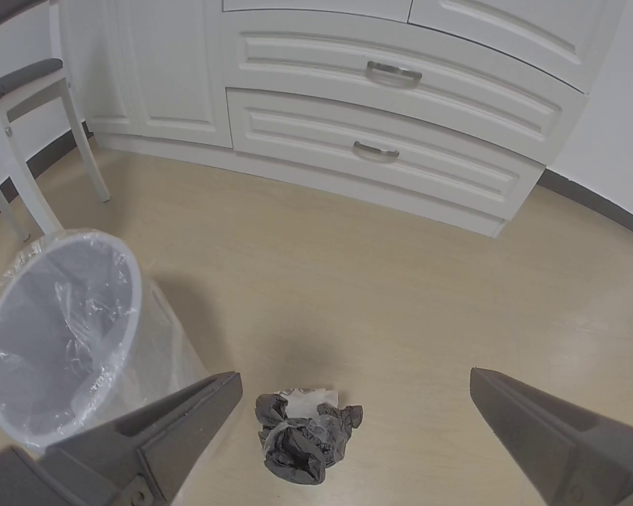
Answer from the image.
Which is the closer of the two, the spot at pixel 557,331 or the spot at pixel 153,202?
Answer:
The spot at pixel 557,331, I think.
Which is the closer of the two, the spot at pixel 336,134 or the spot at pixel 298,381?
Answer:
The spot at pixel 298,381, I think.
Depth estimate for the spot at pixel 277,114, please. Measure in cm.
Answer:
It's roughly 56.7cm from the lens.
How far away from the viewer does the spot at pixel 189,92 sit (cm)?
Answer:
About 58.5cm.
